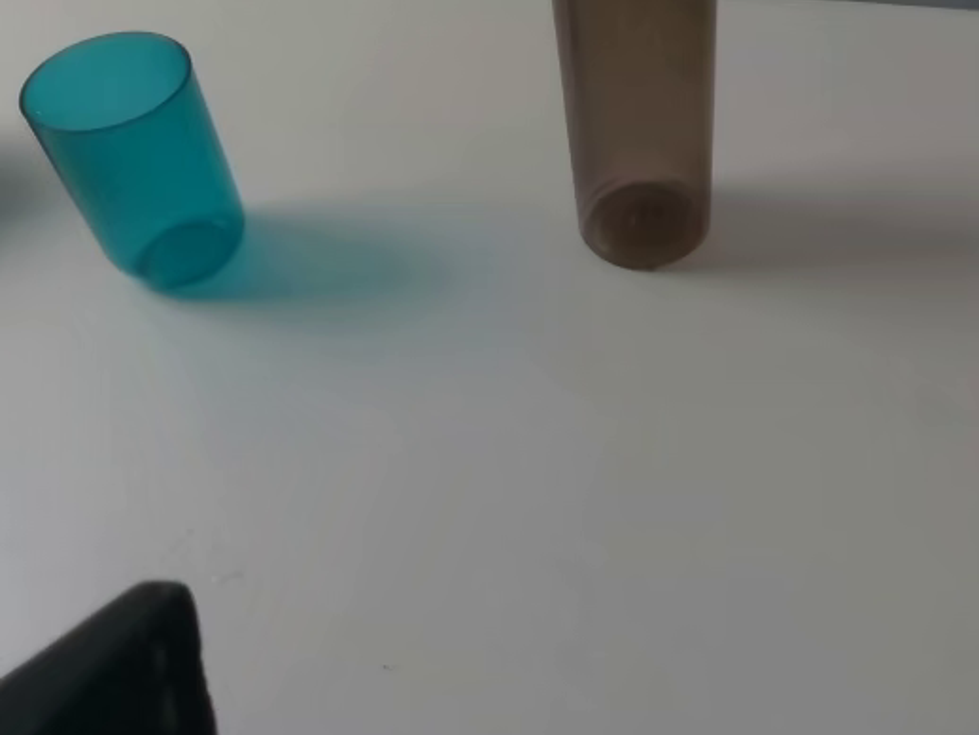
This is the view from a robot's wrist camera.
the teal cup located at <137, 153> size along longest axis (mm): 112
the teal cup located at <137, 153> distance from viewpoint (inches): 18.2
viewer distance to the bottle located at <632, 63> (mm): 429
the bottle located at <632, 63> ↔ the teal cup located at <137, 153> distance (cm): 20.1
